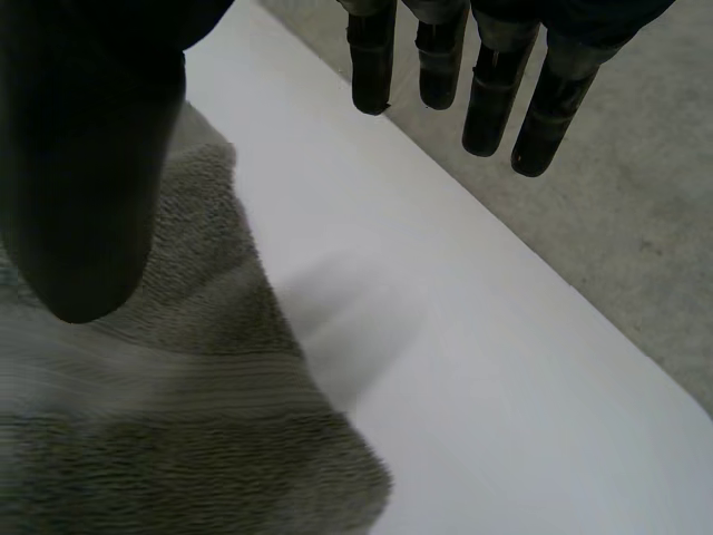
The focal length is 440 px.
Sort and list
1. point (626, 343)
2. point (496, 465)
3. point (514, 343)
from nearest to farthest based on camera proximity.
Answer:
point (496, 465) < point (514, 343) < point (626, 343)

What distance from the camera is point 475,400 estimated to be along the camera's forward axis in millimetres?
410

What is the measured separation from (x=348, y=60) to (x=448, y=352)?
1.663 feet

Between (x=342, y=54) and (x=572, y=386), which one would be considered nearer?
(x=572, y=386)

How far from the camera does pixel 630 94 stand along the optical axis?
0.531 metres

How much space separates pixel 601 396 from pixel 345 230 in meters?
0.351

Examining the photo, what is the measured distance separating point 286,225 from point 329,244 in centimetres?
4.5

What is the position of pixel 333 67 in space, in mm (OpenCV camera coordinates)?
(-31, -323, 719)

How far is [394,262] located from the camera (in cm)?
46.2

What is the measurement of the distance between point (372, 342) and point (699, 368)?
0.492 m

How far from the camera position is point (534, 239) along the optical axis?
0.641m

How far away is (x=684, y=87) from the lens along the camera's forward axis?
0.503m

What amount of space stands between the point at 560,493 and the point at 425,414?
15.2 cm

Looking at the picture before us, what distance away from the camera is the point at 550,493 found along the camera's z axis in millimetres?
392

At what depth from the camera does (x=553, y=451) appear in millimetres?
419

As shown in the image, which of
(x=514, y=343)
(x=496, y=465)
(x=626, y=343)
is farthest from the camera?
(x=626, y=343)

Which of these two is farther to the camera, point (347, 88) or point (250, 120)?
point (347, 88)

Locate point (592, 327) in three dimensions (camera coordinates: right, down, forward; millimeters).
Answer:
(322, 85, 587)

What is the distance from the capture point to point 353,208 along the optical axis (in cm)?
48.2

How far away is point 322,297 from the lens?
396 millimetres

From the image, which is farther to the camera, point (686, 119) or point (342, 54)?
point (342, 54)

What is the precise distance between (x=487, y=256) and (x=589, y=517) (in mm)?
297

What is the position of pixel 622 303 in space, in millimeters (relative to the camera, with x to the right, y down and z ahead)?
(377, 56, 609)
